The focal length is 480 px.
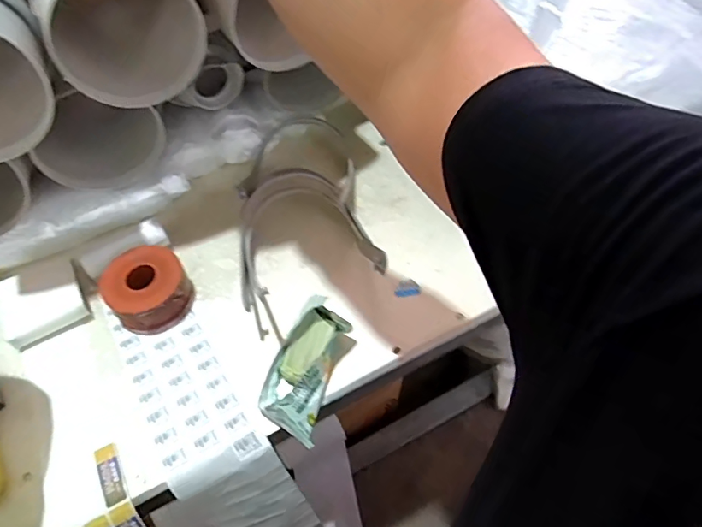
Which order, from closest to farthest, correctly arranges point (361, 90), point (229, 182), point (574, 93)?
1. point (574, 93)
2. point (361, 90)
3. point (229, 182)

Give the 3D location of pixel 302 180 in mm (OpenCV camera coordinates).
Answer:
(-68, -114, 656)

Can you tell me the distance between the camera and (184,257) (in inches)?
25.19

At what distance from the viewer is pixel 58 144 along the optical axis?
0.622m

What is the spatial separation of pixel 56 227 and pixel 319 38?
497 mm

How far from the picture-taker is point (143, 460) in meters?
0.491

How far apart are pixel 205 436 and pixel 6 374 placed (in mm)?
262

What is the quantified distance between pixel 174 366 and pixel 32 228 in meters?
0.285

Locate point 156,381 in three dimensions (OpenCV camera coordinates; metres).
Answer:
(-0.227, 0.137, 0.545)

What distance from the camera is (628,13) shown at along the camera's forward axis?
0.513m

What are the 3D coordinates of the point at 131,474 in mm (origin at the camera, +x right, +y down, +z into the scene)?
(-227, 218, 482)

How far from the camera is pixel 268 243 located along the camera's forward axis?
2.181 ft

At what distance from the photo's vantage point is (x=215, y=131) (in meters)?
0.728

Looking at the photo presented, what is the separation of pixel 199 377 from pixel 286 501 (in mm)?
176

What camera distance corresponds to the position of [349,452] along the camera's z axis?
3.076 feet

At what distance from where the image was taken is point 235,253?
0.654 metres

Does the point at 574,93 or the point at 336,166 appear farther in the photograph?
the point at 336,166

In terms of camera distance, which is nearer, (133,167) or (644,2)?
(644,2)

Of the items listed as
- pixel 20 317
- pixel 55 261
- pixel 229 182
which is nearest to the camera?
pixel 20 317

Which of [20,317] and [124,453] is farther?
[20,317]

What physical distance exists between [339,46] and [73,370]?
19.05 inches

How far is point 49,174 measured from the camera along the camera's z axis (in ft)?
1.989
